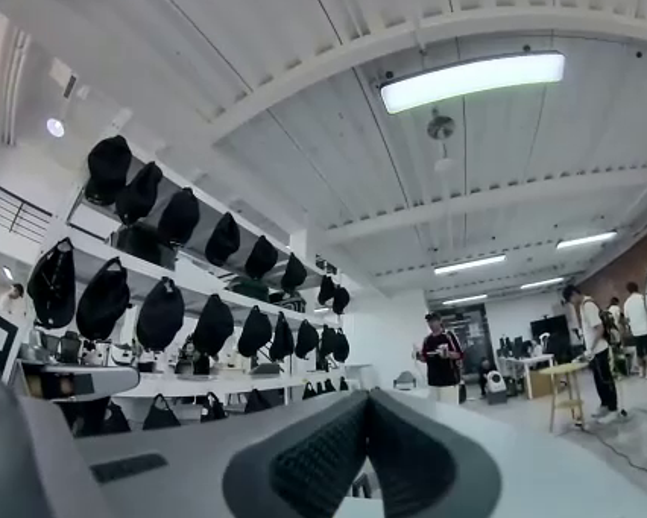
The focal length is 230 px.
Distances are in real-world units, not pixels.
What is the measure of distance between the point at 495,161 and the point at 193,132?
2.743m

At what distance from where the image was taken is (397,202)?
2602 millimetres

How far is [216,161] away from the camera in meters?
1.839

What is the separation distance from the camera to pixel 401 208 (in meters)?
2.701

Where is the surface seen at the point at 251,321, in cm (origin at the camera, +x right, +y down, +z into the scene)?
(-35.5, 29.6, 109.0)

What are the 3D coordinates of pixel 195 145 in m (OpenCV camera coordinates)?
(-1.029, -0.895, 1.675)

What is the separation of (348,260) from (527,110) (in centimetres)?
304.2

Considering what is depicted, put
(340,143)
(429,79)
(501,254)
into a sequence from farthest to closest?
(501,254) → (340,143) → (429,79)

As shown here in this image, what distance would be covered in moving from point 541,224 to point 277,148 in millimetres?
3808

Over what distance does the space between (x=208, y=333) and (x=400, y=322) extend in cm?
437.9

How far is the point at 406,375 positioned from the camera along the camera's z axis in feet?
13.860

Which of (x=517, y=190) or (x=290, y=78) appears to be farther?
(x=517, y=190)

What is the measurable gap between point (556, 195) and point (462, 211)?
1.187 metres

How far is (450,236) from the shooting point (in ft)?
9.331

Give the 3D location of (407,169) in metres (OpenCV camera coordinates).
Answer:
(0.817, -0.918, 2.134)

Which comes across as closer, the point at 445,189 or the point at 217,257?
the point at 217,257

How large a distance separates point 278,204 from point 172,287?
1757 mm

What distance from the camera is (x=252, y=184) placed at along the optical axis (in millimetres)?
2149

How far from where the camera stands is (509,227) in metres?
2.770

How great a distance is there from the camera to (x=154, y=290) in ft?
2.491

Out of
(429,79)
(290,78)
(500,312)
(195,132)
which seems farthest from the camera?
(500,312)

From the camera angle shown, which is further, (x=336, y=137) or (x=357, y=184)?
(x=357, y=184)

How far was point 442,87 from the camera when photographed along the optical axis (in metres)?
1.061
